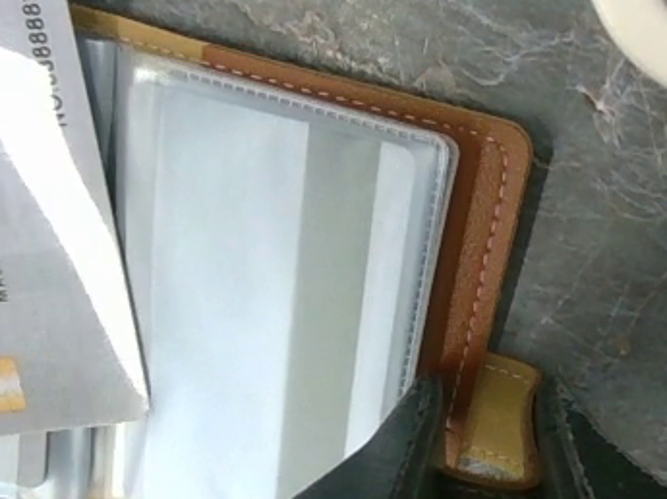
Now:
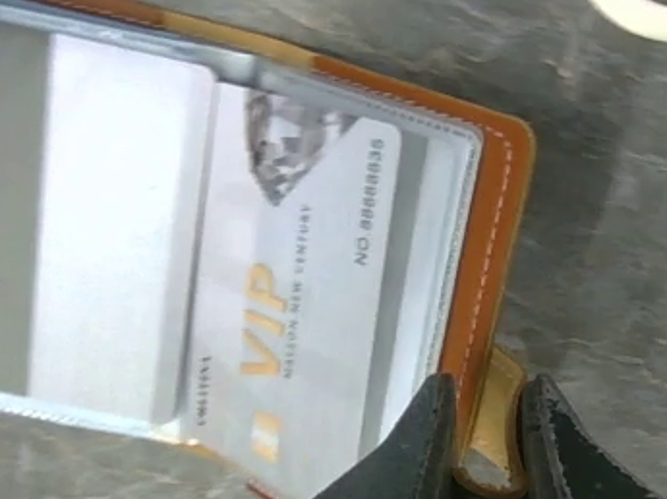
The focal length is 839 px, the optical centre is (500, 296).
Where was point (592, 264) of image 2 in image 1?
[626, 353]
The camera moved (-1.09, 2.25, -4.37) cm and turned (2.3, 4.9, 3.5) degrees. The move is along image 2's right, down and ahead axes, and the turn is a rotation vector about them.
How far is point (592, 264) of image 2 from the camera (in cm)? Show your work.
Same point in image 1: (626, 353)
Lens distortion: small
Without the rotation = (626, 353) rotated by (-2.3, -4.9, -3.5) degrees = (558, 381)
Shift in y = 381 - 264 = 117 px
Pixels from centre = 381 - 296 = 85 px
Depth = (focal length * move down - pixels from centre * move ahead) / shift = (839 * 2.25 - 85 * (-4.37)) / 117 = (1887.75 - (-371.45)) / 117 = 2259.2 / 117 = 19.3 cm
